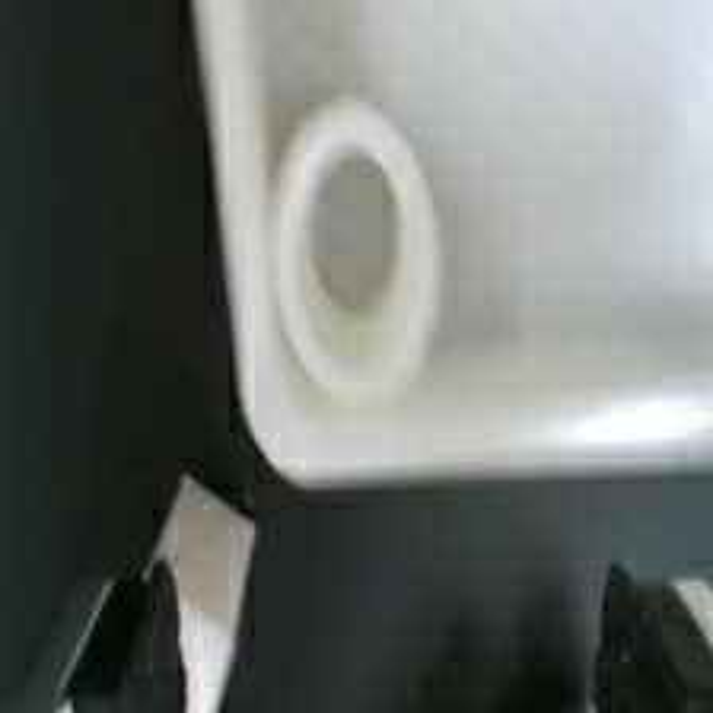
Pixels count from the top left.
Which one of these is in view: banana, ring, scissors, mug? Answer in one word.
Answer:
Ring
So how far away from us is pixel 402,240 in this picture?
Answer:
Along the camera's viewing axis, pixel 402,240 is 12.9 centimetres out.
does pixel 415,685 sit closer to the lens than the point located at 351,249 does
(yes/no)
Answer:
no
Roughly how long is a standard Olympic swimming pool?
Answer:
50 metres
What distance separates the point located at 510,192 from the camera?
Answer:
From the lens, the point located at 510,192 is about 13.2 centimetres away.
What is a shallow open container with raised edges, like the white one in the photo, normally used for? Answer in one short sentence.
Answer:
It is normally used for holding or carrying small items.
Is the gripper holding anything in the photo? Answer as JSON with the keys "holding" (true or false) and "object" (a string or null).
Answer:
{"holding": false, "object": null}
